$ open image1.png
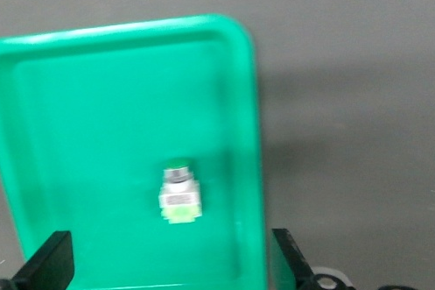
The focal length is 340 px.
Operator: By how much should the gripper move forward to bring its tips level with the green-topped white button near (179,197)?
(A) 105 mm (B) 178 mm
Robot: B
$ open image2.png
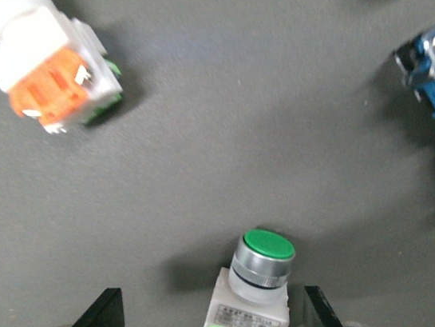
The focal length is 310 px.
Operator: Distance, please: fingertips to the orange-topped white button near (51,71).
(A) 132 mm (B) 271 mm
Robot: A
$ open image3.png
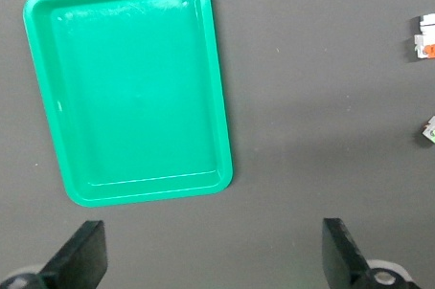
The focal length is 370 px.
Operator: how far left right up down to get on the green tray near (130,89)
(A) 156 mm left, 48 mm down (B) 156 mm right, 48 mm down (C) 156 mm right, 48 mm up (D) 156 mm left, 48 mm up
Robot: D
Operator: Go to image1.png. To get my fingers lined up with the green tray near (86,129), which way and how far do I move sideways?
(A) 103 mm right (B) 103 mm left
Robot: B
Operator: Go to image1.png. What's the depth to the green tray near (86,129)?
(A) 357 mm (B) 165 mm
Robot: A
